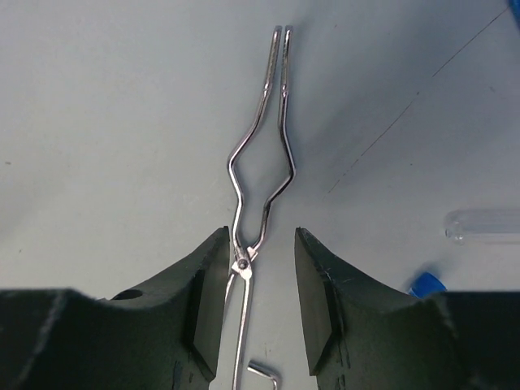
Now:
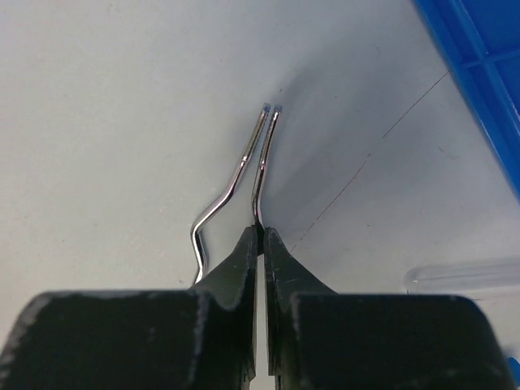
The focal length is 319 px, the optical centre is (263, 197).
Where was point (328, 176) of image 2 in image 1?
[375, 113]
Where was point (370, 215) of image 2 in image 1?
[414, 154]
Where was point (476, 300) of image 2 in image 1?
[517, 247]
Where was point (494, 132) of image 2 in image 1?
out of view
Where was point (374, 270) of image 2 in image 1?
[415, 210]
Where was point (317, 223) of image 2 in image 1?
[361, 160]
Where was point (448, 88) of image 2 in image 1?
[507, 24]
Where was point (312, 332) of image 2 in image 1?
on the gripper
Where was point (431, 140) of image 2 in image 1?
[483, 79]
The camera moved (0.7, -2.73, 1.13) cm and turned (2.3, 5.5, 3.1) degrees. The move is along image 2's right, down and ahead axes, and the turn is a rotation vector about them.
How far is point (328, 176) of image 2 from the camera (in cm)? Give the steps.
In image 1: (375, 113)
Lens distortion: small
With the camera's turn undone = (375, 113) rotated by (-2.3, -5.5, -3.1) degrees = (337, 124)
Parallax in y = 124 − 176 = -52 px
Pixels from centre = 124 − 197 = -73 px
Depth = (focal length × move down − pixels from centre × move ahead) ÷ parallax = (319 × (-2.73) − (-73) × 1.13) ÷ (-52) = (-870.87 − (-82.49)) ÷ (-52) = -788.38 ÷ (-52) = 15.2 cm
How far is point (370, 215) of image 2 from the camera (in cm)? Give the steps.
In image 1: (414, 154)
Lens distortion: small
With the camera's turn undone = (414, 154) rotated by (-2.3, -5.5, -3.1) degrees = (375, 161)
Parallax in y = 161 − 215 = -54 px
Pixels from centre = 161 − 197 = -36 px
Depth = (focal length × move down − pixels from centre × move ahead) ÷ parallax = (319 × (-2.73) − (-36) × 1.13) ÷ (-54) = (-870.87 − (-40.68)) ÷ (-54) = -830.19 ÷ (-54) = 15.4 cm
